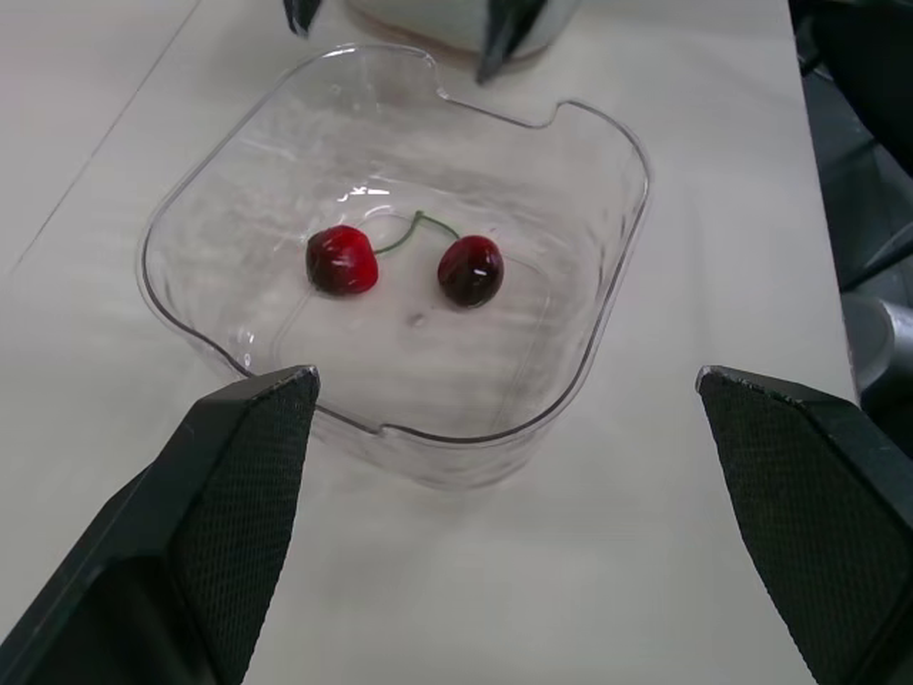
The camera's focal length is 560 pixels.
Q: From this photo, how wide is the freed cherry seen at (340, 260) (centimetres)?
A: Roughly 3.0 cm.
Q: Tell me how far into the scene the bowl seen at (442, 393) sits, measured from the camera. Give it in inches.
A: Roughly 9.3 in.
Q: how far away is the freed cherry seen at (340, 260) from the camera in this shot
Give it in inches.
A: Roughly 9.4 in.
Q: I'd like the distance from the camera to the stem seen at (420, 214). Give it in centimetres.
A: Roughly 28.3 cm.
